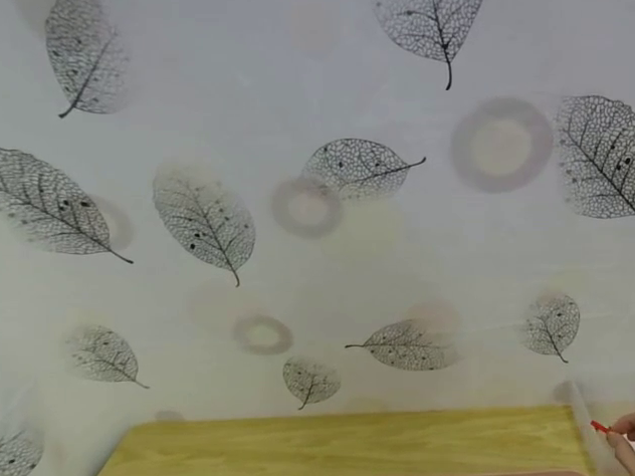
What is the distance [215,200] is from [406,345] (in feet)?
0.972

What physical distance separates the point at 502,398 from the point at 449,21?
52.8 cm

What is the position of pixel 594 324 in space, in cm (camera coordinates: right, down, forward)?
(34.6, 12.0, 53.7)

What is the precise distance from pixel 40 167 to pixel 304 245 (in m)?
0.278

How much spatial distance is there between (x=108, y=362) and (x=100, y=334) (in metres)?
0.052

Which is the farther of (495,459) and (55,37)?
(495,459)

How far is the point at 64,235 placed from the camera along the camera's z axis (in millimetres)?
601

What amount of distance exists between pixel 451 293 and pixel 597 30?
12.68 inches

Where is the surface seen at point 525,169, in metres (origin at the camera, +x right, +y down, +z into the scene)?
(0.206, -0.077, 0.450)

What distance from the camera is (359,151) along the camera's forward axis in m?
0.469

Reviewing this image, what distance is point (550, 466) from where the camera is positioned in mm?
526

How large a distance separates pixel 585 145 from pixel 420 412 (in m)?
0.469

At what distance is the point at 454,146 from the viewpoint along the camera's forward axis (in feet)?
1.470

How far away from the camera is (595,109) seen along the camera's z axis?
0.412m

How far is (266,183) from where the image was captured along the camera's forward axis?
0.502 metres

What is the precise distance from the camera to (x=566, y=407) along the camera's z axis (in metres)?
0.610

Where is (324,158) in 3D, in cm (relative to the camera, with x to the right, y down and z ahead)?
(0.9, -8.5, 47.9)

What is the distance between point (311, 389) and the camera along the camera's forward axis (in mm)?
661

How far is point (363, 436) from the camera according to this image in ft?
2.119
